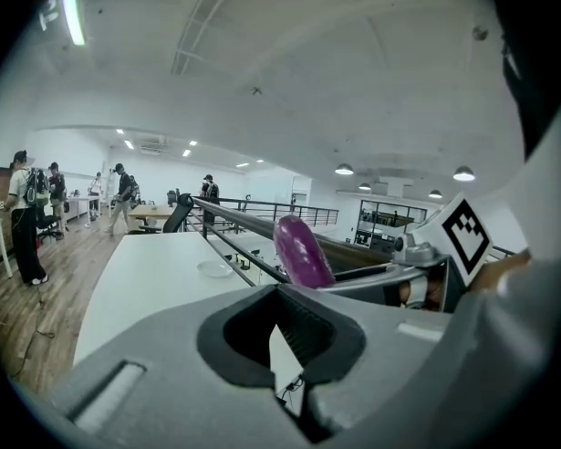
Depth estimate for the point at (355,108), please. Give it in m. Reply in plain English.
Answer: Approximately 2.35 m.
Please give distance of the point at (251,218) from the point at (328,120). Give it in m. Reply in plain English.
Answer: About 3.79 m, straight-line.
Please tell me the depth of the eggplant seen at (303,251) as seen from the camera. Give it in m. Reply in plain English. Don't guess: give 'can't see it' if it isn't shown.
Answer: It's roughly 0.15 m from the lens.
